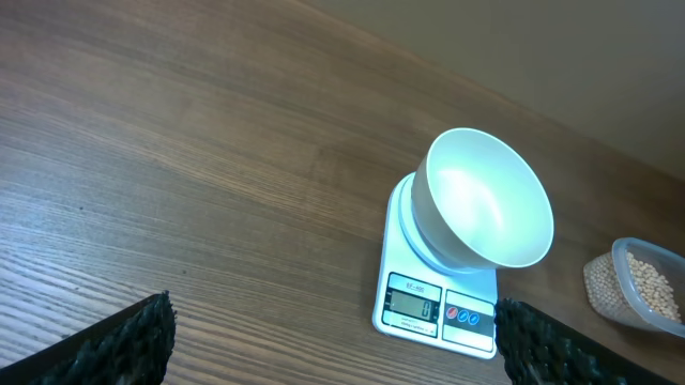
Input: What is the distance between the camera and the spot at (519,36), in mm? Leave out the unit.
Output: 568
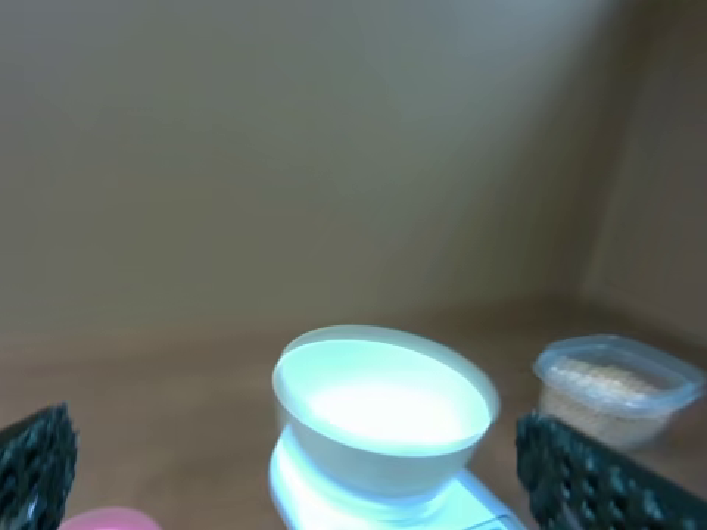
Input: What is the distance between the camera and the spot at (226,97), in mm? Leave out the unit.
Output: 570
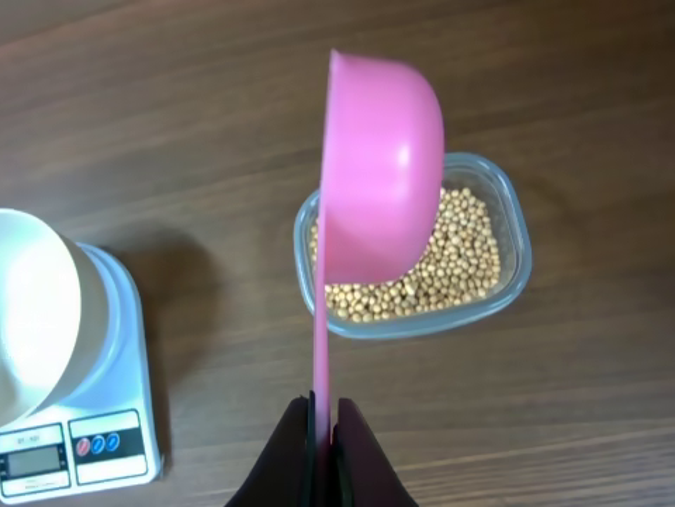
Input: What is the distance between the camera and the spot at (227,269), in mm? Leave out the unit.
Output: 413
